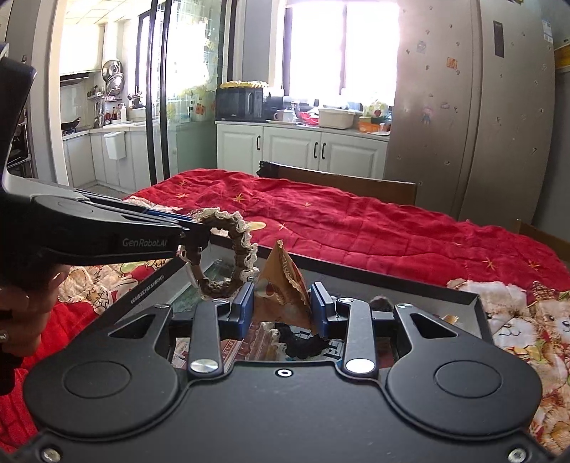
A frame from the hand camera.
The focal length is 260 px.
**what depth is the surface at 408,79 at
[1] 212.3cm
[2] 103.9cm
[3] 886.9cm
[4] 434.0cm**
2

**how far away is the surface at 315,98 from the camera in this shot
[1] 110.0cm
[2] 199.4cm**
2

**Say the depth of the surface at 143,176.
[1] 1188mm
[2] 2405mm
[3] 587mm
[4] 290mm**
2

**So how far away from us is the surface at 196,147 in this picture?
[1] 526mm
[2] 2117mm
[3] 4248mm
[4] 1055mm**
2

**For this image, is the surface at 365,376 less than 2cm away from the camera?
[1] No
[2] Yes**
1

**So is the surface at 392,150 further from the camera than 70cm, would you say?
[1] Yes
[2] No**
1

